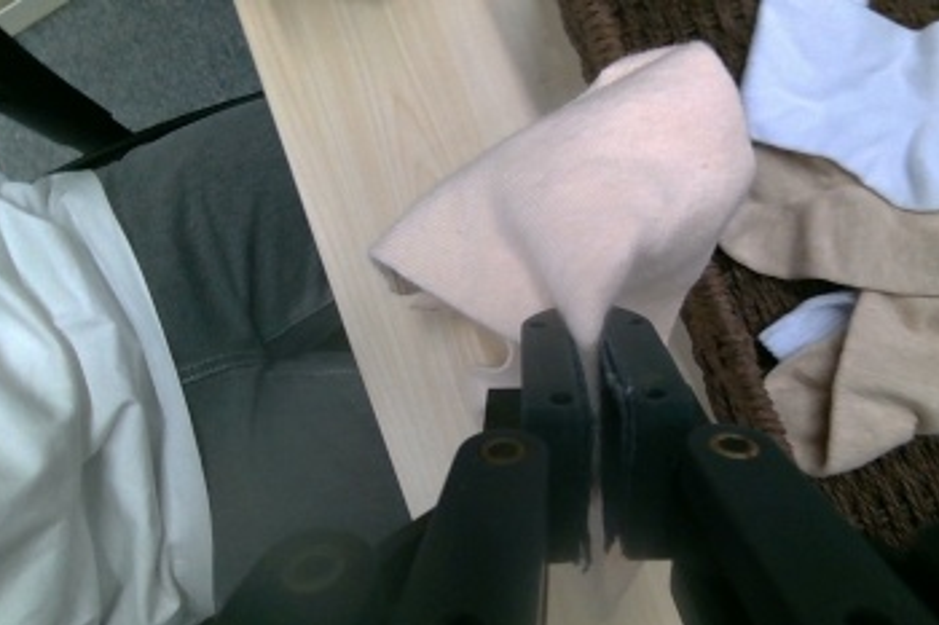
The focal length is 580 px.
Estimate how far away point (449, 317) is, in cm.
31.6
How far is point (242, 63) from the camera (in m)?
1.078
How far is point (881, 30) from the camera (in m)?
0.275
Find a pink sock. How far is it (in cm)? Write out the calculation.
Location: (607, 189)
Edges: (475, 323), (742, 116)
Apparent size = √((742 - 475)² + (323 - 116)²) = 338 px
True size ≈ 8.1 cm
Distance = focal length × true size / apparent size = 580 × 8.1 / 338 = 13.9 cm
